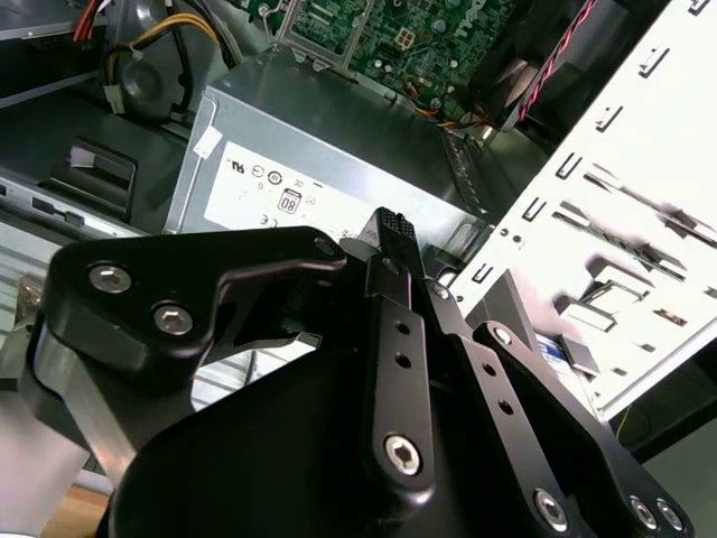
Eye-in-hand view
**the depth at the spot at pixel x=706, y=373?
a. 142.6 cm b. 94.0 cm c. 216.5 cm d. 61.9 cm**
a.

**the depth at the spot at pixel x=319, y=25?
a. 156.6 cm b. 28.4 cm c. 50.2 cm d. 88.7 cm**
b.

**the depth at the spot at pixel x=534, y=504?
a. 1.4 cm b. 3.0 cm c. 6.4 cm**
c.

